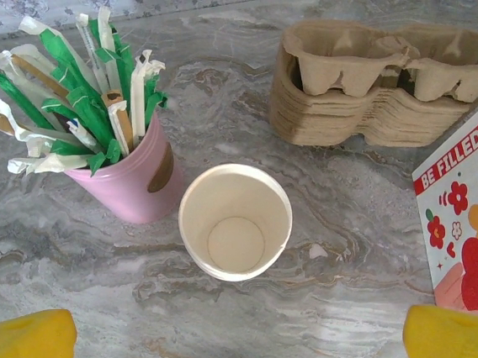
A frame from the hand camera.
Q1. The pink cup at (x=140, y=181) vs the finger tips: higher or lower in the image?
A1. higher

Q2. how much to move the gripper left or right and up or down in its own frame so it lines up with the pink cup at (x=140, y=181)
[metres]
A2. left 0.093 metres, down 0.047 metres

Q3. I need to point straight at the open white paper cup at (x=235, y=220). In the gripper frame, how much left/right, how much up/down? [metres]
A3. left 0.001 metres, down 0.102 metres

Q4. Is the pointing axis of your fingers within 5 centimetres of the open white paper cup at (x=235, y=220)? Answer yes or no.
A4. no

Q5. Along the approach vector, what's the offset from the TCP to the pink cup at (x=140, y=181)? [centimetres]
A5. 22.7 centimetres

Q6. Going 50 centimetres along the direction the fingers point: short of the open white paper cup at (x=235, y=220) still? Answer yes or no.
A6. no

